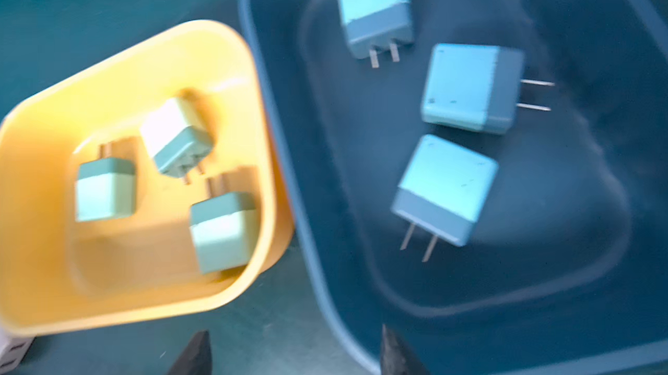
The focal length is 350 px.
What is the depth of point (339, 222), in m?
0.215
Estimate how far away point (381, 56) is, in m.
0.239
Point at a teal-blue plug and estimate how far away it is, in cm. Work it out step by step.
Position in the image: (473, 75)
Edges: (481, 131), (495, 46)
Size in pixels = √((495 - 481)² + (131 - 46)²) = 86 px
Physical size ≈ 4.4 cm
Distance from the camera = focal length · physical size / size in pixels = 350 · 4.4 / 86 = 17.9 cm
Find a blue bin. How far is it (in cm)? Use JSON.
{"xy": [613, 266], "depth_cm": 17.4}
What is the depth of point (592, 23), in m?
0.164
